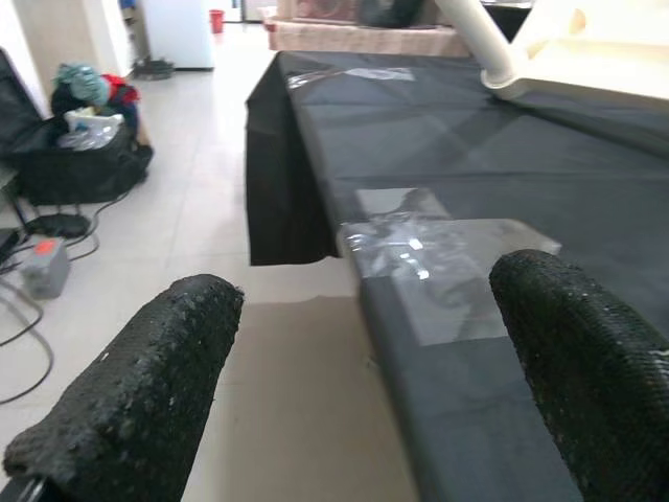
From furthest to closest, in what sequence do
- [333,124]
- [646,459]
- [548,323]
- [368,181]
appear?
[333,124] > [368,181] > [548,323] > [646,459]

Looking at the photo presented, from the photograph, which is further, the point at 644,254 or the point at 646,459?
the point at 644,254

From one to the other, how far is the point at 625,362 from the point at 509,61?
53.4cm

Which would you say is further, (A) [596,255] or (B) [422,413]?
(A) [596,255]

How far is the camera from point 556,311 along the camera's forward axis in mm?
78

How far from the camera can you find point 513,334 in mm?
95

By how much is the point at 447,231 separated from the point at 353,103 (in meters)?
0.28

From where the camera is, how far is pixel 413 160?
357 mm

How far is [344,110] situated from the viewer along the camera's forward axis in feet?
1.52

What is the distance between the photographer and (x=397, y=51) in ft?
4.13

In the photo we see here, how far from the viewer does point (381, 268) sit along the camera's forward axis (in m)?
0.23

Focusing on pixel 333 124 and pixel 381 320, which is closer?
pixel 381 320

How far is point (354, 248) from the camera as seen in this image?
0.806 feet

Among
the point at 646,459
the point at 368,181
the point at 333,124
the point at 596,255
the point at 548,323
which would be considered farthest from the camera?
the point at 333,124

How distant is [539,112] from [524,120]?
0.134 feet

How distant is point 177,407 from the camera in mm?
69

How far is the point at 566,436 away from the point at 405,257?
16.5cm

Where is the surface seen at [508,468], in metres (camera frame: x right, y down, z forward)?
(0.054, 0.069, 0.139)

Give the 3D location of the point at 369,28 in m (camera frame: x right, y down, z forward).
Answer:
(0.081, -0.639, 1.214)

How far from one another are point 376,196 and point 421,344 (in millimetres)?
140

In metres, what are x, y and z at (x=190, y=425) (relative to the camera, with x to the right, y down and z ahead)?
(-0.026, 0.029, 0.073)

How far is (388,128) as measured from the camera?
0.42 meters
